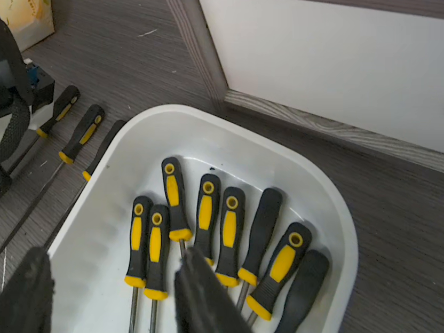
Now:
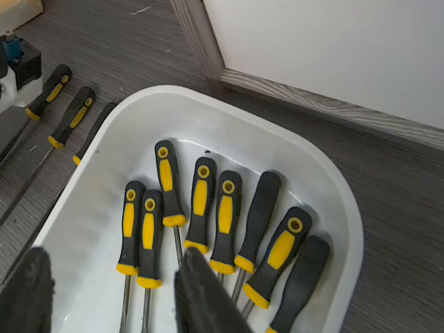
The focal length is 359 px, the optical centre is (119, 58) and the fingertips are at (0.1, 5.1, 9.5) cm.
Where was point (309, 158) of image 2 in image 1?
[309, 176]
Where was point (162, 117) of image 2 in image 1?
[169, 135]
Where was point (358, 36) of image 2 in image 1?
[351, 62]
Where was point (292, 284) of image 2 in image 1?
[293, 296]
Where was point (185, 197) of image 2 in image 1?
[190, 212]
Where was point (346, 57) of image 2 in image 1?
[336, 80]
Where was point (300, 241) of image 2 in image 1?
[301, 255]
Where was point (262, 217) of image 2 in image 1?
[264, 232]
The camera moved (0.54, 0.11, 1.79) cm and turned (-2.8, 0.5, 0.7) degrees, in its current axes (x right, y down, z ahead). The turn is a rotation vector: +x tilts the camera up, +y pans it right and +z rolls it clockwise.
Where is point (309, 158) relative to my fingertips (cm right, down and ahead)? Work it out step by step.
Match in image 1: (309, 176)
Lens distortion: small
Corrected for the turn = (309, 176) rotated by (2.8, -0.5, -0.7) degrees = (304, 154)
Parallax in x = 304 − 309 = -5 px, too small to triangulate
Depth by eye ≈ 19.7 cm
Right of the camera ≈ 10.5 cm
Down from the camera ≈ 5.1 cm
Offset = (right, down, depth) − fingertips = (10.5, 5.1, 19.7) − (0.1, 5.1, 9.5) = (10.4, 0.0, 10.2) cm
If I closed now, would that point be between the fingertips? no
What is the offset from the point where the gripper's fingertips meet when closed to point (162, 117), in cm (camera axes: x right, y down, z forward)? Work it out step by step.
Match in image 1: (169, 135)
Lens distortion: small
Corrected for the turn = (169, 135) rotated by (2.8, -0.5, -0.7) degrees = (166, 116)
Parallax in x = 166 − 162 = 4 px, too small to triangulate
Depth by eye ≈ 27.1 cm
Right of the camera ≈ 3.3 cm
Down from the camera ≈ 4.1 cm
Offset = (right, down, depth) − fingertips = (3.3, 4.1, 27.1) − (0.1, 5.1, 9.5) = (3.2, -1.0, 17.6) cm
If I closed now, would that point be between the fingertips? no
